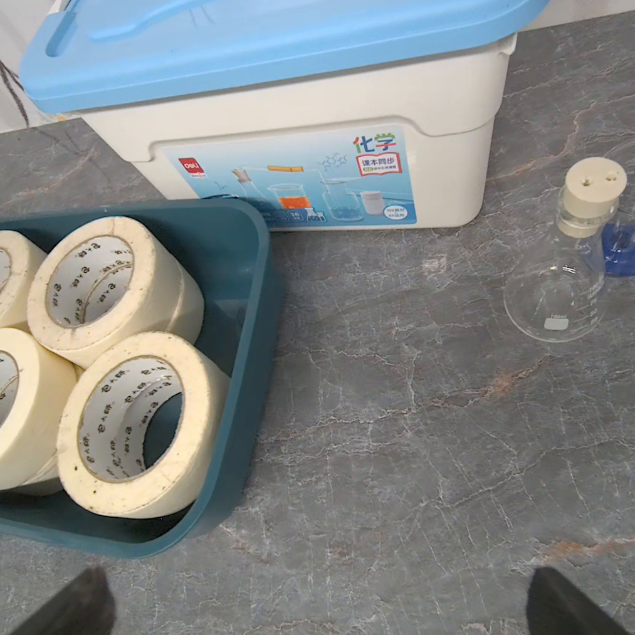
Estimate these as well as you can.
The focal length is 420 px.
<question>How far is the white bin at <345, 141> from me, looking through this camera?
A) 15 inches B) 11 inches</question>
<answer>B</answer>
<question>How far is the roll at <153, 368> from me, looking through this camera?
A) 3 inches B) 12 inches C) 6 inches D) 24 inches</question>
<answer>B</answer>
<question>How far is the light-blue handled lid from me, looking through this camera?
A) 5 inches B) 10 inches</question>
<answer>B</answer>
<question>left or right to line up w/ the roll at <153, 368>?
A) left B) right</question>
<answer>A</answer>
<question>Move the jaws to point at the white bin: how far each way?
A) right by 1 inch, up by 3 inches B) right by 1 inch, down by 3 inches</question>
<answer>A</answer>
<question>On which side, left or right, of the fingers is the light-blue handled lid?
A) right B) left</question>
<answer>B</answer>
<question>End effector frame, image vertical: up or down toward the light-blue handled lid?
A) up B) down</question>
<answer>A</answer>
